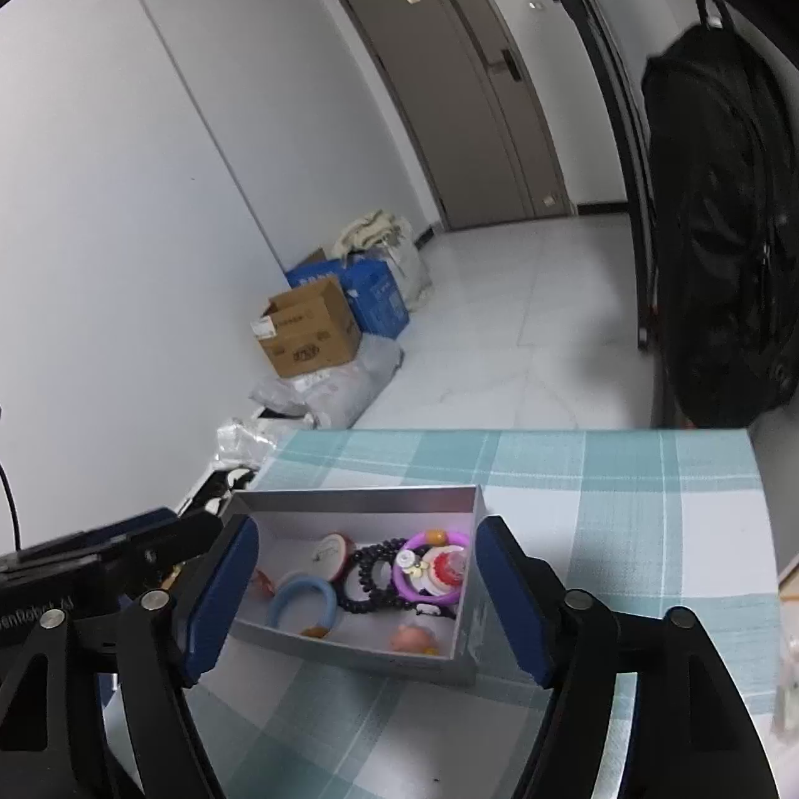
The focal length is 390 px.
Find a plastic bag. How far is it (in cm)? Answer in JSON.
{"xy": [335, 395], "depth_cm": 107.2}
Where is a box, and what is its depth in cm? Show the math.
Location: (307, 329)
Edge pixels: (263, 348), (351, 313)
Size in the image = sqrt((351 - 263)**2 + (348 - 313)**2) = 95 px
Actual size ~ 28.9 cm
Depth = focal length * actual size / size in the image = 390 * 28.9 / 95 = 118.6 cm
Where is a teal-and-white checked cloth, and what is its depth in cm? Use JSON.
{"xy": [646, 520], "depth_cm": 19.1}
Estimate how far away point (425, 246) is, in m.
2.213
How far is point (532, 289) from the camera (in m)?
1.342
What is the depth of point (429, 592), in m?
0.209
